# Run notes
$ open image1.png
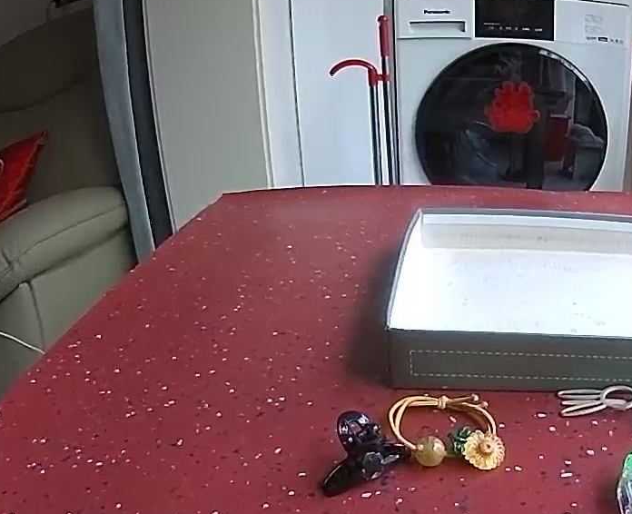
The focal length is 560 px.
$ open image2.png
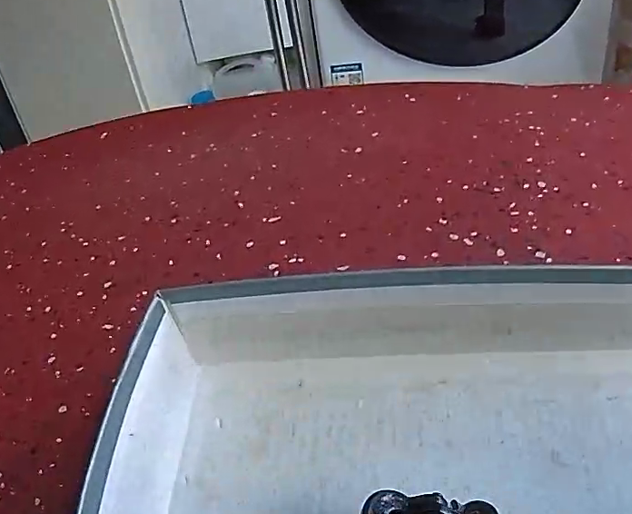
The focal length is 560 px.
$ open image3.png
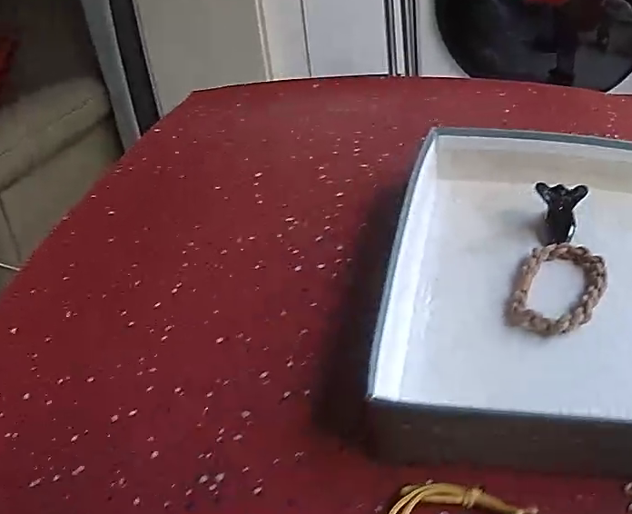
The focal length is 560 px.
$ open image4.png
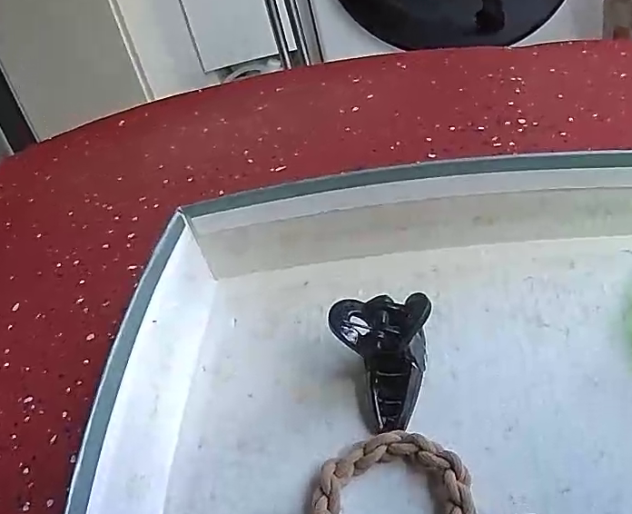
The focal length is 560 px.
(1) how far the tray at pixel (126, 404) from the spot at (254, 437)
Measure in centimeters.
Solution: 3.9 centimeters
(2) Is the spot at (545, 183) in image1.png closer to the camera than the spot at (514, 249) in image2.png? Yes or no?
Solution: No
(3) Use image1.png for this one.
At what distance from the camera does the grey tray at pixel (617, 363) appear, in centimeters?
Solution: 25.7 centimeters
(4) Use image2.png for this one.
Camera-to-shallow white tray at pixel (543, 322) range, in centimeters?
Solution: 16.0 centimeters
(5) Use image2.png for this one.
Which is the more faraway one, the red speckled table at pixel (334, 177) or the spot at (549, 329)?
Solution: The red speckled table at pixel (334, 177)
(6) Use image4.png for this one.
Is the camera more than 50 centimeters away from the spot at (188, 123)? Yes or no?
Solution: No
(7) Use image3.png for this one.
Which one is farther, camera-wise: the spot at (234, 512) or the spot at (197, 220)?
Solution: The spot at (197, 220)
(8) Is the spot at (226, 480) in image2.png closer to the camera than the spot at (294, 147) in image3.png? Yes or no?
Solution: Yes
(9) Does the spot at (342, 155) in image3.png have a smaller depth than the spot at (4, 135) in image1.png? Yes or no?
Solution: Yes
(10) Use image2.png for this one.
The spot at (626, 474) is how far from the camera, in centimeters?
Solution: 12.8 centimeters
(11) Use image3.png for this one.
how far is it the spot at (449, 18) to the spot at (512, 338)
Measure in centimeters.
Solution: 115.8 centimeters
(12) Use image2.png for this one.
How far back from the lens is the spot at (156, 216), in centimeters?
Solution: 27.1 centimeters
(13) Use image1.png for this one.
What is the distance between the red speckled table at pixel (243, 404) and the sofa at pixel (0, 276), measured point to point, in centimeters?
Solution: 88.5 centimeters
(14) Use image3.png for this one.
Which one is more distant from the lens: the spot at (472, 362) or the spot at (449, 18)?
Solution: The spot at (449, 18)
